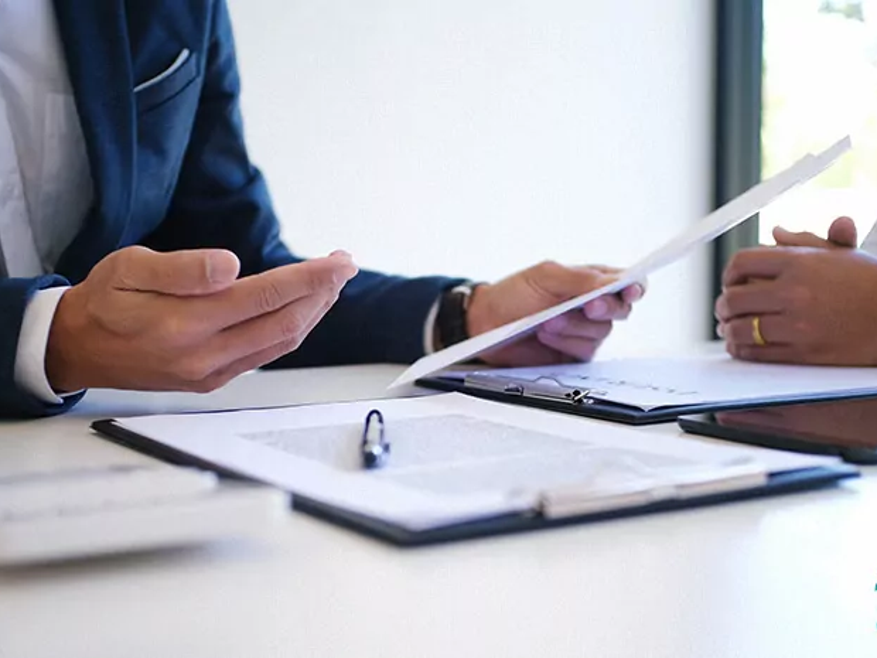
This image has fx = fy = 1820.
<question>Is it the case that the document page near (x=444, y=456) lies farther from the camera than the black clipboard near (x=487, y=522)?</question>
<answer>yes</answer>
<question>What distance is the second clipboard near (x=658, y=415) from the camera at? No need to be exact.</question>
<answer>103 cm</answer>
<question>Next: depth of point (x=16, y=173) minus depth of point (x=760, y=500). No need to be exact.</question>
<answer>62 cm</answer>
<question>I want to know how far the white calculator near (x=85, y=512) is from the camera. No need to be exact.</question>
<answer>70 cm</answer>
